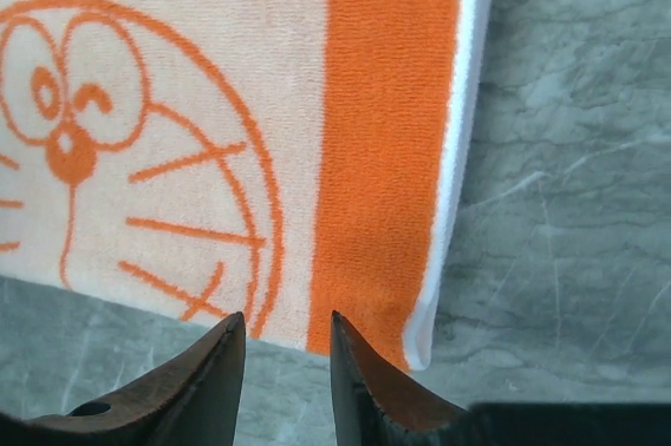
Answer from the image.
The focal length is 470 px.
**Question:** What advance is still needed to bring the fingertips level with the orange towel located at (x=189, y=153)? Report lengths in millimeters. Answer in JSON.
**Answer:** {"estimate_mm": 84}

**Question:** The orange towel, left of the hand or right of it? Answer in JSON.
**Answer:** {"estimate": "left"}

